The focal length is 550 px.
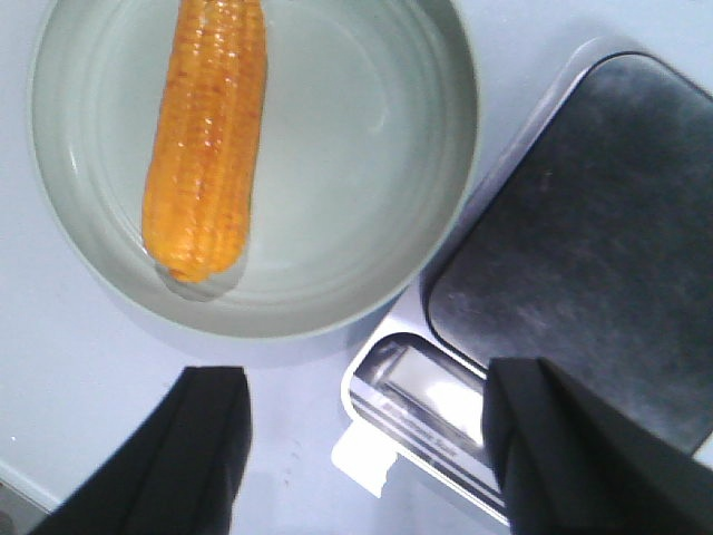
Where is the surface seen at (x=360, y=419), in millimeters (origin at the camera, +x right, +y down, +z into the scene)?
(3, 76, 253)

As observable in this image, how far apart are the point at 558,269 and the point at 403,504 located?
14.5 cm

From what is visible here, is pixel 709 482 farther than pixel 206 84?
No

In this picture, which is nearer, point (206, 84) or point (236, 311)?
point (206, 84)

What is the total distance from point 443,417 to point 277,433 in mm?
87

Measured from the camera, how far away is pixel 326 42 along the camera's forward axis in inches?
9.90

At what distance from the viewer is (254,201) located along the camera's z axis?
26.1 centimetres

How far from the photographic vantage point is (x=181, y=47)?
22.0 centimetres

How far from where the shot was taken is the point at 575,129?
0.220 meters

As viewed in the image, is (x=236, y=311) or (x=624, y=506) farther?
(x=236, y=311)

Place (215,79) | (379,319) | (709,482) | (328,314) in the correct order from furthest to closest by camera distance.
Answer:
1. (379,319)
2. (328,314)
3. (215,79)
4. (709,482)

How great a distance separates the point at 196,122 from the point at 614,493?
0.641 ft

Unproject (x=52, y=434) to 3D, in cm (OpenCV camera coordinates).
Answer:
(-15.6, 9.3, 28.7)

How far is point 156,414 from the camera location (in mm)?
95

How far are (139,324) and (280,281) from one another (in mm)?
78

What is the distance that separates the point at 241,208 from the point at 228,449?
0.528 ft

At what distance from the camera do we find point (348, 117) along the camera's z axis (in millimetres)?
255

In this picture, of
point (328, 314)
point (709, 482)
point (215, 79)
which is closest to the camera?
point (709, 482)

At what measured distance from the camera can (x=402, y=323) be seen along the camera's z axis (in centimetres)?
24.6

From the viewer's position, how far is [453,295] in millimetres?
230

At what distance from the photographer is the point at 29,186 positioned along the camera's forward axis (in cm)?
27.4

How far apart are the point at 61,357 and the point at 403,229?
18.6 cm

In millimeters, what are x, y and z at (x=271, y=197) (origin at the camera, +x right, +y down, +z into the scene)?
(-39, -27, 260)
